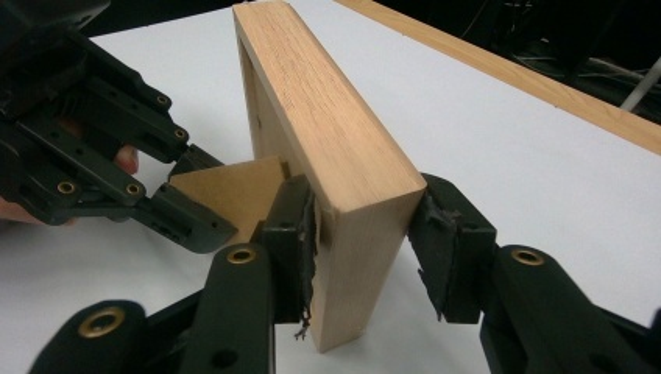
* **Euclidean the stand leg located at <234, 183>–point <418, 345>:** 12 cm
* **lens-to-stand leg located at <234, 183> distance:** 16 cm
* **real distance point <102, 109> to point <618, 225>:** 32 cm
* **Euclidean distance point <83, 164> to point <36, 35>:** 5 cm
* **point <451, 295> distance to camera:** 8 cm
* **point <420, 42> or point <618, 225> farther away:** point <420, 42>
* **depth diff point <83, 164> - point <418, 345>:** -5 cm
